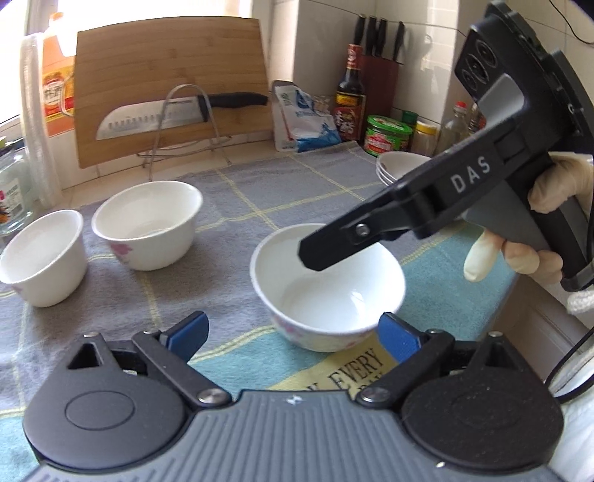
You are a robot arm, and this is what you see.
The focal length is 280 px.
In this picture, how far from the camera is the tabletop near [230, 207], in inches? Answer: Maybe 13.5 in.
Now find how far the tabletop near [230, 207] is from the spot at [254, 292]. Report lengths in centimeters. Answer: About 15.0 cm.
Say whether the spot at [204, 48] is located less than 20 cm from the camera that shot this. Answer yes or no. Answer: No
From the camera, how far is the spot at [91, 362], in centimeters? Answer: Its depth is about 7.2 cm.
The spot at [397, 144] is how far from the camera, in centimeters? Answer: Around 53.0 cm.
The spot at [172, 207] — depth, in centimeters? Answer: Estimated at 27.8 cm.
